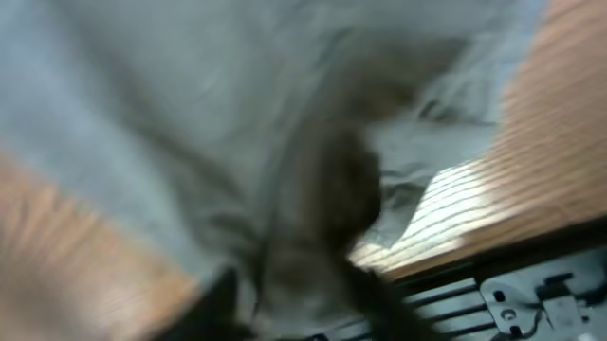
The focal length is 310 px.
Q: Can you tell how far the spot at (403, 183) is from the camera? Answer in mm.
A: About 203 mm
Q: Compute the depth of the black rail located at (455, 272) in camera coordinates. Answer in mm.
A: About 213 mm
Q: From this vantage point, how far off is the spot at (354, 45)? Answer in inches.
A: About 6.9 in
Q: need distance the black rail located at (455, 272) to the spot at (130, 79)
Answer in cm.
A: About 25.9 cm
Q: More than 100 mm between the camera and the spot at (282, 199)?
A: Yep
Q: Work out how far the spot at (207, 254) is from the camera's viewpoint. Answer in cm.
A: About 25.9 cm
